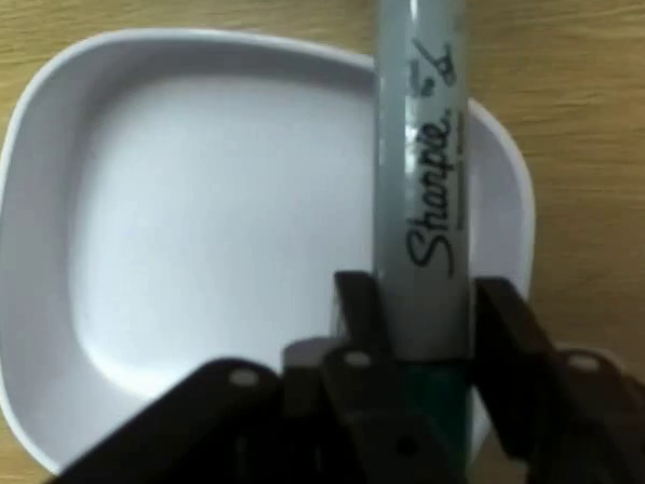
Query: Give me the range from the camera to the point at x=495, y=188. Round it.
Result: Looks like 27 cm.
Query: Give me the range from the camera to the container at x=204, y=222. Round it.
Result: Looks like 32 cm.
Query: Give me the range from the camera to the point at x=422, y=115. Round it.
Result: Looks like 16 cm.
Query: Give me the range from the camera to the point at x=251, y=134. Round it.
Result: Looks like 31 cm.
